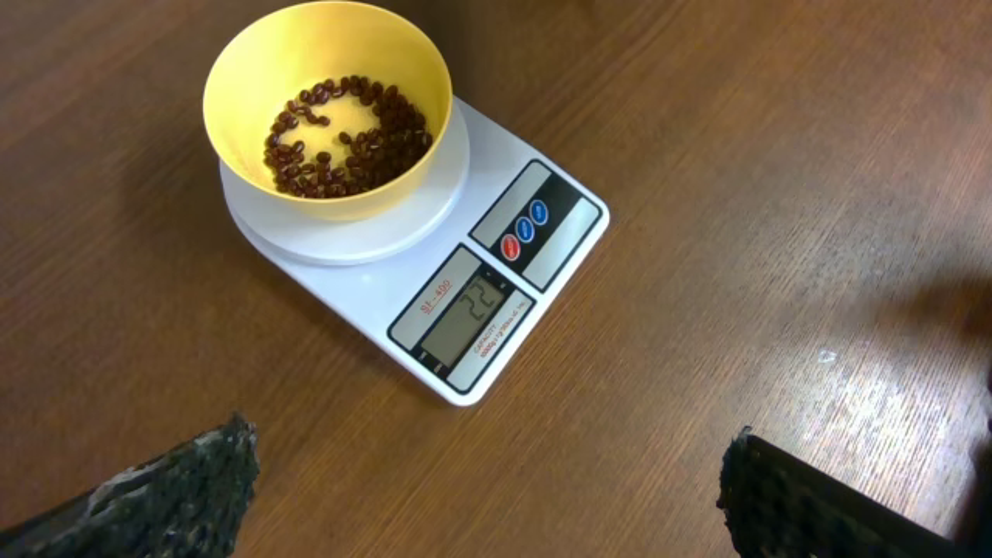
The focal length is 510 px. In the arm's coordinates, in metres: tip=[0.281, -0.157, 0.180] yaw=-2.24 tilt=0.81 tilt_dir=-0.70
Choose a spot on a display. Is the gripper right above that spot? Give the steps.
Display: pixel (453, 334)
Spot straight below the gripper: (484, 464)
Error right in the picture: about -0.018 m
Error up in the picture: about 0.068 m
Picture right, in the arm's axes = (cos(yaw), sin(yaw)) = (cos(-2.24), sin(-2.24)) = (-0.620, -0.784)
Picture up, in the arm's axes = (-sin(yaw), cos(yaw)) = (0.784, -0.620)
Move = error right * picture right + error up * picture up = -0.018 * (-0.620, -0.784) + 0.068 * (0.784, -0.620) = (0.064, -0.028) m
Target = tip + move = (0.281, -0.157) + (0.064, -0.028) = (0.345, -0.185) m
Distance to move = sqrt(0.064^2 + (-0.028)^2) = 0.070 m
Lined up (within 0.02 m)? 0.070 >= 0.02, so no
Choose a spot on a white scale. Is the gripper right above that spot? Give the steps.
White scale: pixel (442, 273)
Spot straight below the gripper: (484, 464)
Error right in the picture: about -0.026 m
Error up in the picture: about 0.102 m
Picture right, in the arm's axes = (cos(yaw), sin(yaw)) = (cos(-2.24), sin(-2.24)) = (-0.620, -0.784)
Picture up, in the arm's axes = (-sin(yaw), cos(yaw)) = (0.784, -0.620)
Move = error right * picture right + error up * picture up = -0.026 * (-0.620, -0.784) + 0.102 * (0.784, -0.620) = (0.096, -0.043) m
Target = tip + move = (0.281, -0.157) + (0.096, -0.043) = (0.377, -0.200) m
Distance to move = sqrt(0.096^2 + (-0.043)^2) = 0.105 m
Lined up (within 0.02 m)? 0.105 >= 0.02, so no
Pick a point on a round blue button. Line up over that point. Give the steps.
Round blue button: pixel (538, 210)
Spot straight below the gripper: (484, 464)
Error right in the picture: about 0.030 m
Error up in the picture: about 0.145 m
Picture right, in the arm's axes = (cos(yaw), sin(yaw)) = (cos(-2.24), sin(-2.24)) = (-0.620, -0.784)
Picture up, in the arm's axes = (-sin(yaw), cos(yaw)) = (0.784, -0.620)
Move = error right * picture right + error up * picture up = 0.030 * (-0.620, -0.784) + 0.145 * (0.784, -0.620) = (0.095, -0.113) m
Target = tip + move = (0.281, -0.157) + (0.095, -0.113) = (0.376, -0.270) m
Distance to move = sqrt(0.095^2 + (-0.113)^2) = 0.148 m
Already lined up (within 0.02 m)? 0.148 >= 0.02, so no
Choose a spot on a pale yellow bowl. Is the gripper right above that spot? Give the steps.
Pale yellow bowl: pixel (318, 41)
Spot straight below the gripper: (484, 464)
Error right in the picture: about -0.096 m
Error up in the picture: about 0.220 m
Picture right, in the arm's axes = (cos(yaw), sin(yaw)) = (cos(-2.24), sin(-2.24)) = (-0.620, -0.784)
Picture up, in the arm's axes = (-sin(yaw), cos(yaw)) = (0.784, -0.620)
Move = error right * picture right + error up * picture up = -0.096 * (-0.620, -0.784) + 0.220 * (0.784, -0.620) = (0.232, -0.061) m
Target = tip + move = (0.281, -0.157) + (0.232, -0.061) = (0.513, -0.218) m
Distance to move = sqrt(0.232^2 + (-0.061)^2) = 0.240 m
Lined up (within 0.02 m)? 0.240 >= 0.02, so no
